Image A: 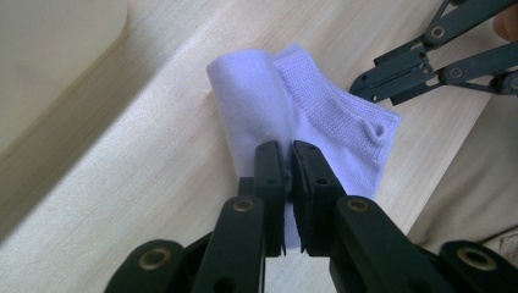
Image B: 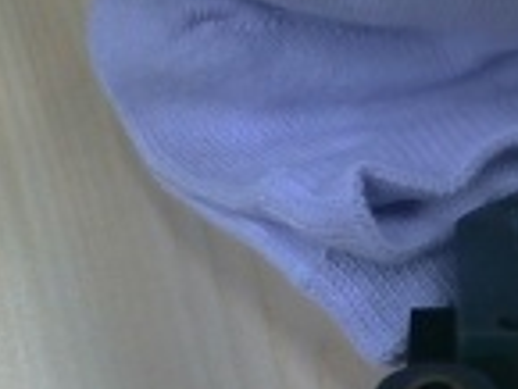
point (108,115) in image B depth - 15.6 cm
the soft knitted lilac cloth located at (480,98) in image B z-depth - 9.2 cm
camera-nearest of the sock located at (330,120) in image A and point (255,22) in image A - the sock located at (330,120) in image A
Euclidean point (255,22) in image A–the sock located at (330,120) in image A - 7.4 cm
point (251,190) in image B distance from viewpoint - 10.3 cm
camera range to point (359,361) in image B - 11.4 cm
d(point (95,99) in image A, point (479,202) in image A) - 36.3 cm
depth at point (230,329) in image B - 12.5 cm
